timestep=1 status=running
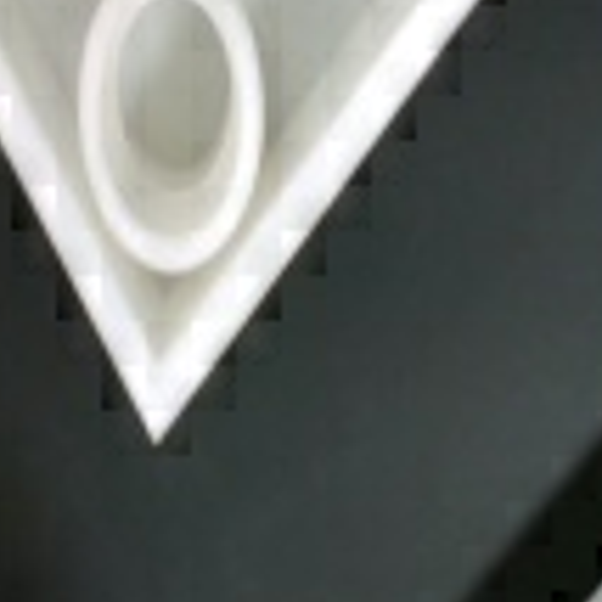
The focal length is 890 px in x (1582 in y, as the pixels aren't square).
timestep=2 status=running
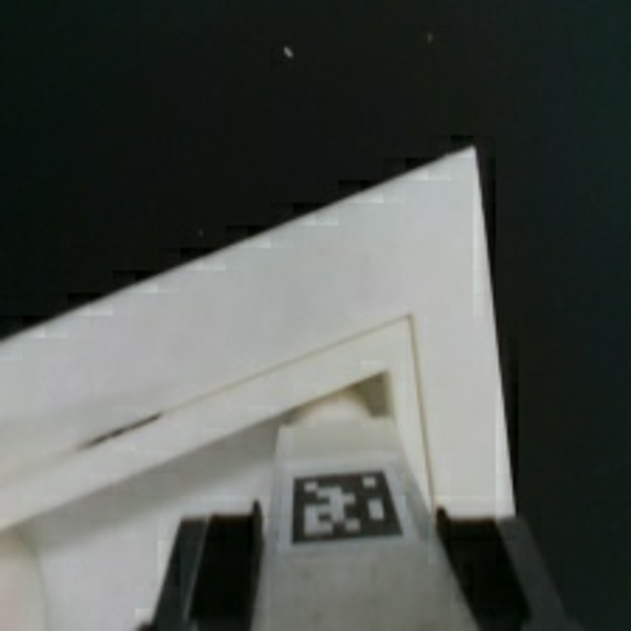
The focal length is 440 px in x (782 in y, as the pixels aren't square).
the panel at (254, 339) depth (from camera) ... 4.6 inches.
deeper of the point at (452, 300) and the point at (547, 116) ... The point at (547, 116).
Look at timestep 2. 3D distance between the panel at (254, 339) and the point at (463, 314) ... 2.2 inches.
